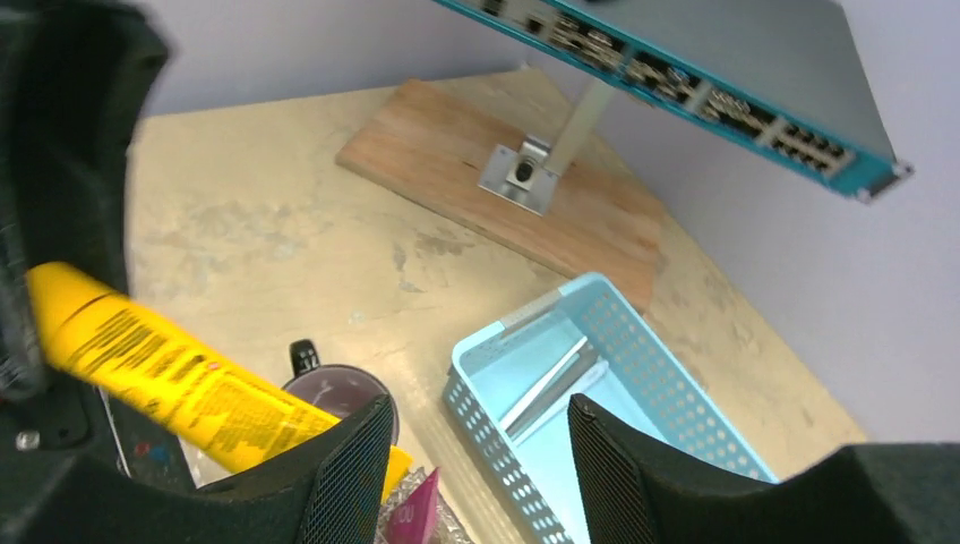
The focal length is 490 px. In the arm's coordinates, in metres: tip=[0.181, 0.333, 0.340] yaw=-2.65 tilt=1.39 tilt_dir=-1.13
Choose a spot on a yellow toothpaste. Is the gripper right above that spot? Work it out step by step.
Yellow toothpaste: pixel (111, 342)
Spot straight below the gripper: below the image
Error right in the image ≈ -0.118 m
Error up in the image ≈ 0.023 m
Image right, in the arm's axes = (cos(yaw), sin(yaw)) = (cos(-2.65), sin(-2.65)) = (-0.882, -0.472)
Image up, in the arm's axes = (-sin(yaw), cos(yaw)) = (0.472, -0.882)
Move = error right · image right + error up · image up = -0.118 · (-0.882, -0.472) + 0.023 · (0.472, -0.882) = (0.115, 0.035) m
New position = tip + move = (0.181, 0.333) + (0.115, 0.035) = (0.296, 0.368) m
Distance to move = √(0.115² + 0.035²) = 0.120 m
Lined up (within 0.02 m)? 0.120 ≥ 0.02, so no
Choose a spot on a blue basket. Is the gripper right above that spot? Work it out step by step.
Blue basket: pixel (644, 390)
Spot straight below the gripper: below the image
Error right in the image ≈ 0.273 m
Error up in the image ≈ 0.163 m
Image right, in the arm's axes = (cos(yaw), sin(yaw)) = (cos(-2.65), sin(-2.65)) = (-0.882, -0.472)
Image up, in the arm's axes = (-sin(yaw), cos(yaw)) = (0.472, -0.882)
Move = error right · image right + error up · image up = 0.273 · (-0.882, -0.472) + 0.163 · (0.472, -0.882) = (-0.164, -0.273) m
New position = tip + move = (0.181, 0.333) + (-0.164, -0.273) = (0.017, 0.060) m
Distance to move = √((-0.164)² + (-0.273)²) = 0.318 m
Lined up (within 0.02 m)? 0.318 ≥ 0.02, so no
